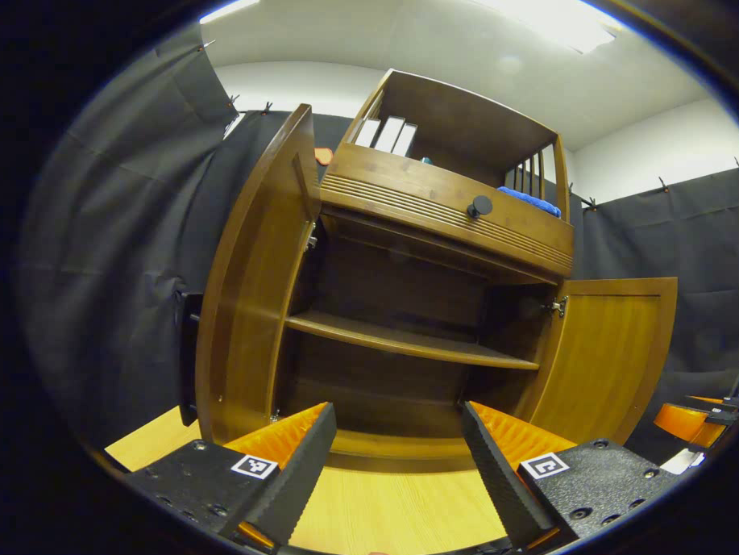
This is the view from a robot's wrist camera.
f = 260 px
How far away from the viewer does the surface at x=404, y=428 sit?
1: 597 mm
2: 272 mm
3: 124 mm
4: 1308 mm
1
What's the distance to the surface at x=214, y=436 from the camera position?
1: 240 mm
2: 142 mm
2
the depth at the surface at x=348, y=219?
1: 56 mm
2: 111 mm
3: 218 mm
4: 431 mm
4
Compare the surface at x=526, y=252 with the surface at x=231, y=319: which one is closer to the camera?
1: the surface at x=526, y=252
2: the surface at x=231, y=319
2
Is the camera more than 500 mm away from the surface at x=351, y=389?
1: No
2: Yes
2
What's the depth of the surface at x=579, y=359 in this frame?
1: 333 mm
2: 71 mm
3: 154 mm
1
